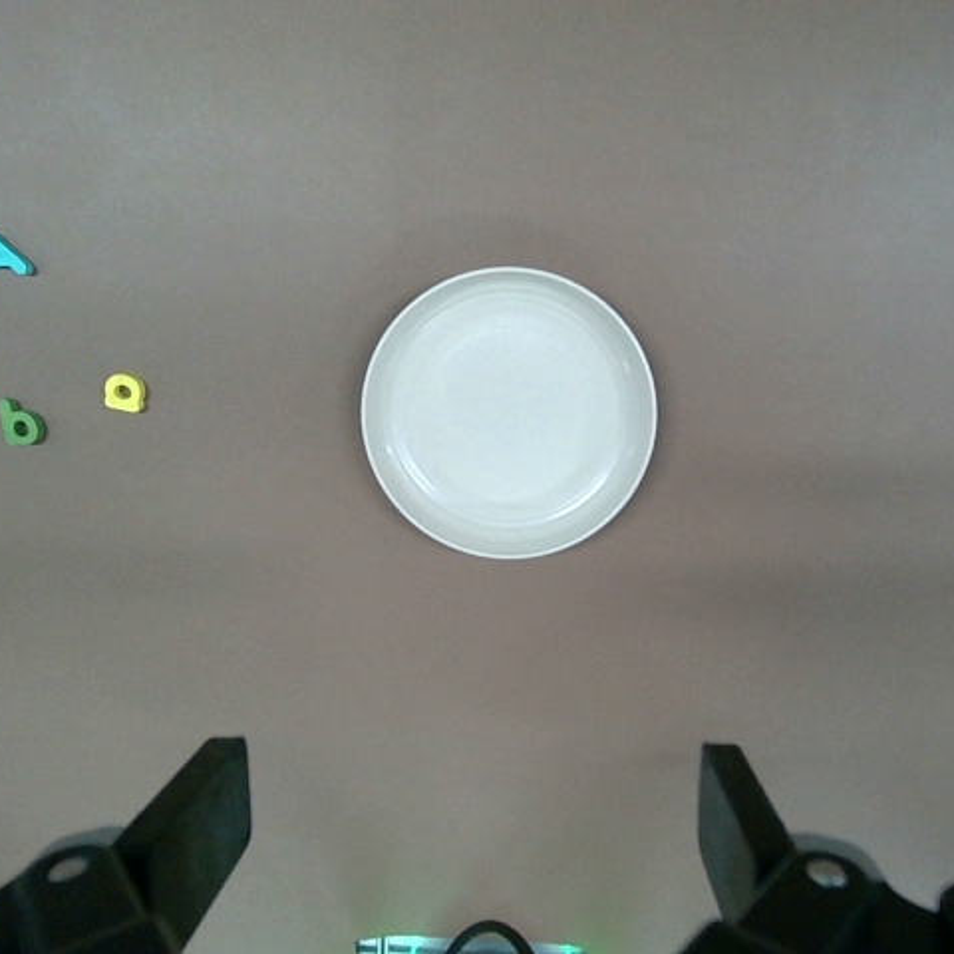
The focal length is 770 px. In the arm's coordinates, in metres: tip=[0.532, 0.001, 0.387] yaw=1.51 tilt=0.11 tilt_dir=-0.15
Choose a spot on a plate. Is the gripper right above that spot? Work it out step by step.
Plate: pixel (507, 386)
Spot straight below the gripper: (515, 439)
Error right in the image: about -0.004 m
Error up in the image: about 0.038 m
Image right, in the arm's axes = (cos(yaw), sin(yaw)) = (cos(1.51), sin(1.51)) = (0.061, 0.998)
Image up, in the arm's axes = (-sin(yaw), cos(yaw)) = (-0.998, 0.061)
Move = error right * image right + error up * image up = -0.004 * (0.061, 0.998) + 0.038 * (-0.998, 0.061) = (-0.038, -0.002) m
Target = tip + move = (0.532, 0.001) + (-0.038, -0.002) = (0.494, -0.001) m
Length of the move = sqrt((-0.038)^2 + (-0.002)^2) = 0.038 m
Lined up (within 0.02 m)? 0.038 >= 0.02, so no
